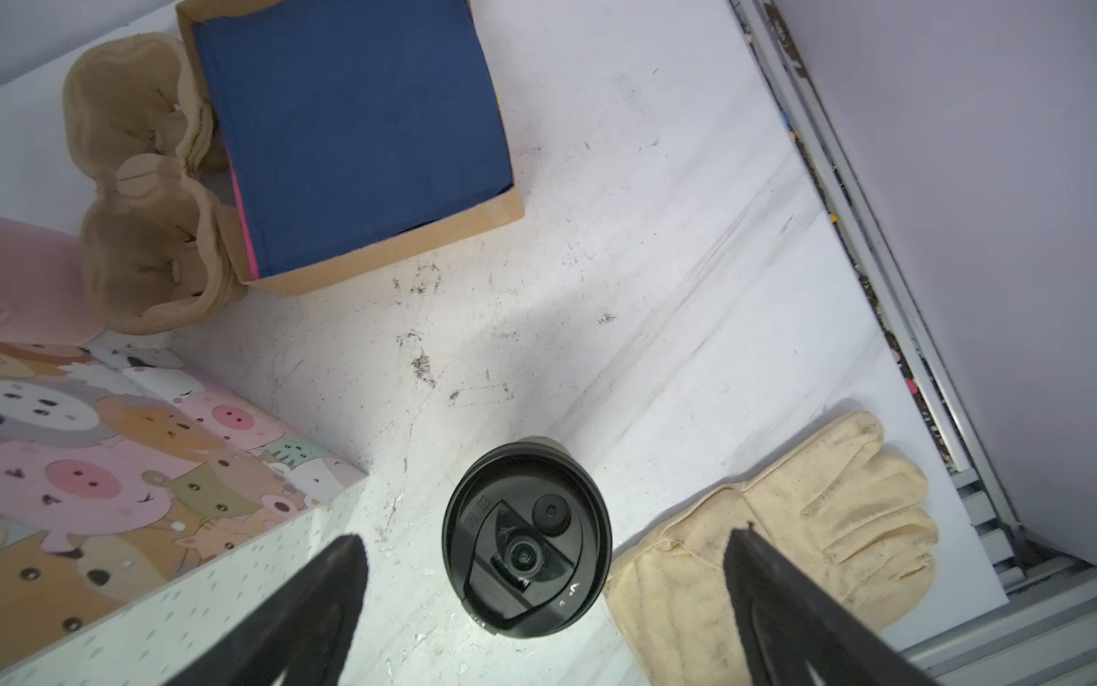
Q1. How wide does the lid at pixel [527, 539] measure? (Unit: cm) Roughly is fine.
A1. 8 centimetres.

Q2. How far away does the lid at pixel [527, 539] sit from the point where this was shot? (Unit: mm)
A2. 183 millimetres.

